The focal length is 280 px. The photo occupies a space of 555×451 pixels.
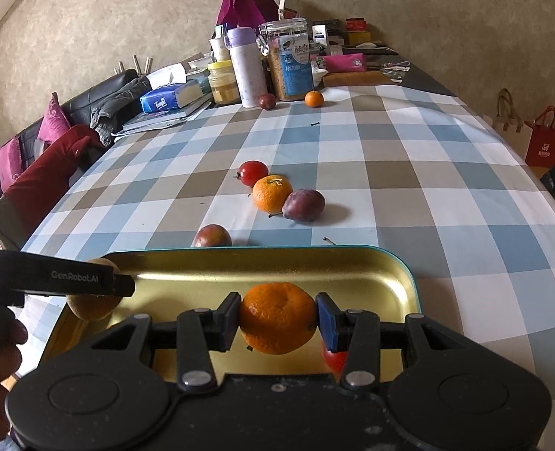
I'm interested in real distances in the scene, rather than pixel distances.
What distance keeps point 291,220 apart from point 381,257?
0.379 feet

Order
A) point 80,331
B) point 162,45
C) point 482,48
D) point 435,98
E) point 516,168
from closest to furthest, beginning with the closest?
point 80,331
point 516,168
point 435,98
point 482,48
point 162,45

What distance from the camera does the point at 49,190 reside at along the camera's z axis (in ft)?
1.667

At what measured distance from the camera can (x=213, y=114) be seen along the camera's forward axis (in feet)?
1.999

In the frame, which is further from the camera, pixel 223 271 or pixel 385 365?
pixel 223 271

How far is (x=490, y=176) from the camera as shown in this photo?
28.8cm

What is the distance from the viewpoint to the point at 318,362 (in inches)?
6.92

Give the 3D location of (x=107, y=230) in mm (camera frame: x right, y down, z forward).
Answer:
(-240, 7, 343)

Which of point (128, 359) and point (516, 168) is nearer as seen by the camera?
point (128, 359)

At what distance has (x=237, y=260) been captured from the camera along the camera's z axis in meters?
0.232

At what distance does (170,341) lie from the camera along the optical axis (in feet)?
0.279

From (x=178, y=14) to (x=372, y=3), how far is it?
117.8cm

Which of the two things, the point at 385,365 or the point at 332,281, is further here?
the point at 332,281

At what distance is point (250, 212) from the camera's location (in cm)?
31.3

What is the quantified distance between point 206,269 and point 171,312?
51 mm

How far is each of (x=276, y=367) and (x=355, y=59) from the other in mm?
782

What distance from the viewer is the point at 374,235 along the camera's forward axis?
0.254m

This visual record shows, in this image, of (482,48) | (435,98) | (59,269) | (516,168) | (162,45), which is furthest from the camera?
(162,45)

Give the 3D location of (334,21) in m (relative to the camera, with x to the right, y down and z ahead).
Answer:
(0.311, -1.134, 1.226)

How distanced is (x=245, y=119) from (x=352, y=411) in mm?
558

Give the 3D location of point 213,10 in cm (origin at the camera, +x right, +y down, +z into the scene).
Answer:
(-39.0, -131.3, 129.4)

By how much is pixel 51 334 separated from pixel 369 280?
29.0cm

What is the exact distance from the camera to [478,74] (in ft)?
4.029
